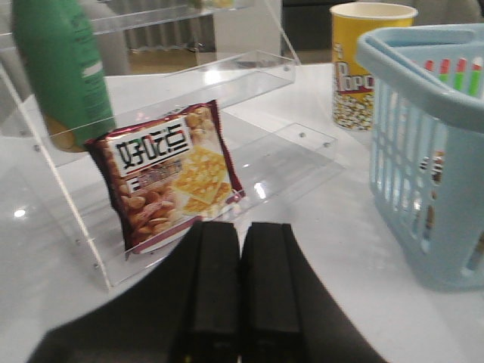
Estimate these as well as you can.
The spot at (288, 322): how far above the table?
Its height is 20.9cm.
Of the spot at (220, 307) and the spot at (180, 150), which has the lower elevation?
The spot at (180, 150) is lower.
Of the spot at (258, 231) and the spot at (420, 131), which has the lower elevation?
The spot at (420, 131) is lower.
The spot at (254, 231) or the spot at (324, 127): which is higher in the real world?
The spot at (254, 231) is higher.
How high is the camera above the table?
It's 27.3cm up.
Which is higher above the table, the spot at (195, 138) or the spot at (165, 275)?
It's the spot at (165, 275).
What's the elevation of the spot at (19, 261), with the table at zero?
Its height is 0.0cm.
